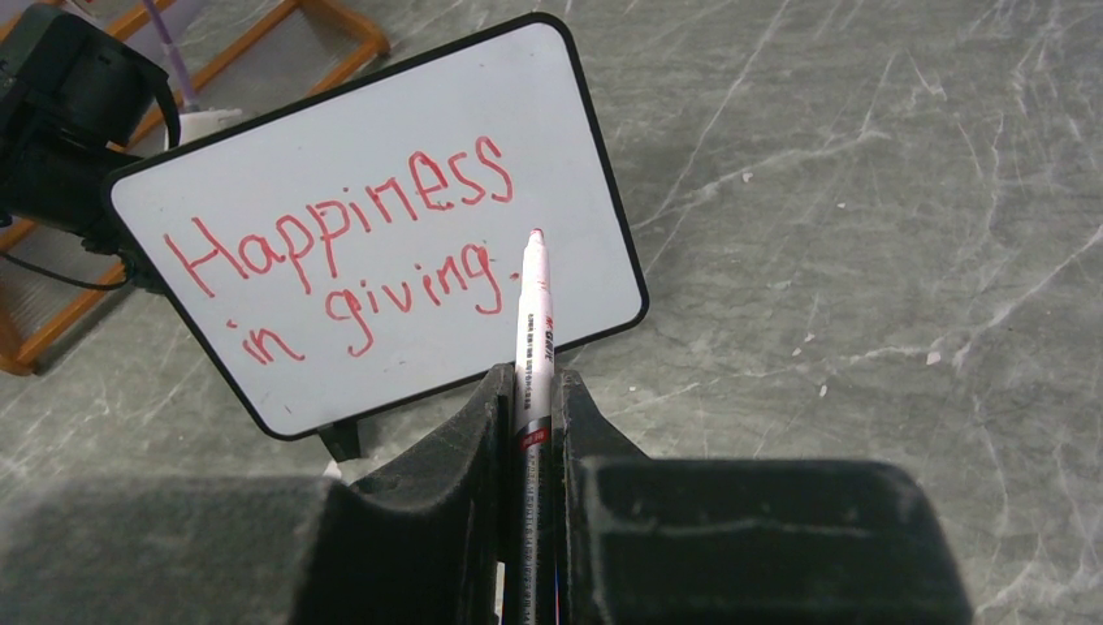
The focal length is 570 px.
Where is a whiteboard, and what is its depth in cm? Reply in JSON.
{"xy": [331, 224], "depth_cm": 35.3}
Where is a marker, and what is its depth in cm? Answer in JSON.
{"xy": [530, 576], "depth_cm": 10.3}
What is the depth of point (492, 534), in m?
0.101
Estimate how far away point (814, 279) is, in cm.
41.7
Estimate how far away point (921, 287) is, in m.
0.397
